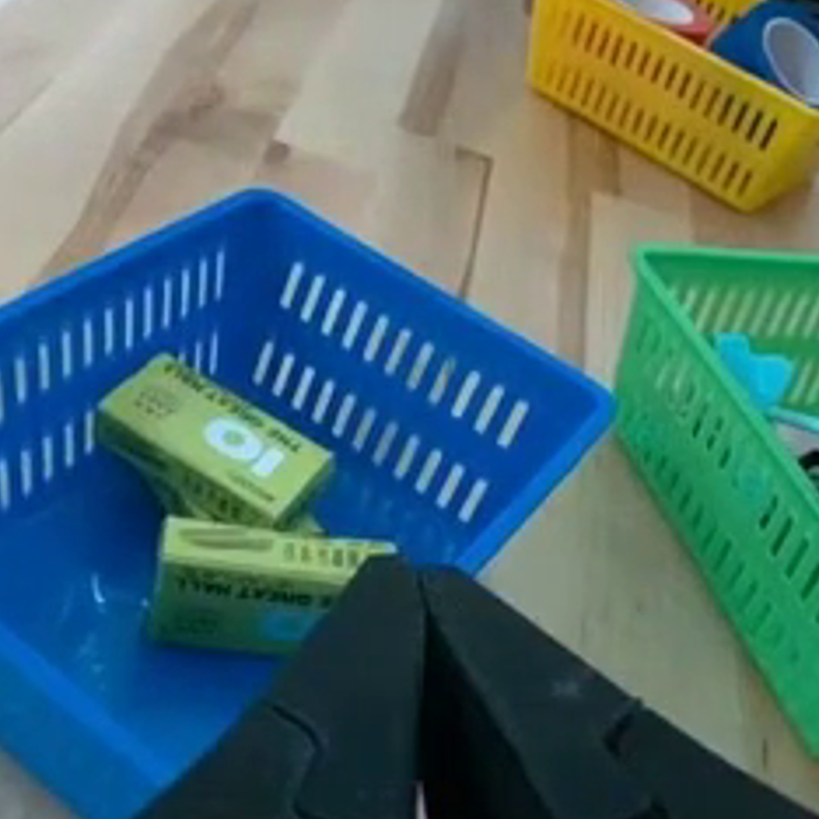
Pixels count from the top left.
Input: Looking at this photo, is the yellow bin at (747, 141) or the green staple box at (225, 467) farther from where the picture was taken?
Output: Out of the yellow bin at (747, 141) and the green staple box at (225, 467), the one further from the camera is the yellow bin.
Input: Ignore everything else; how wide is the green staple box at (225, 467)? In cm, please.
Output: A grasp on the green staple box at (225, 467) requires a jaw opening of about 3.2 cm.
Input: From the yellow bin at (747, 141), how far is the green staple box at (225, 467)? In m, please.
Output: The distance separating the yellow bin at (747, 141) and the green staple box at (225, 467) is roughly 0.323 m.
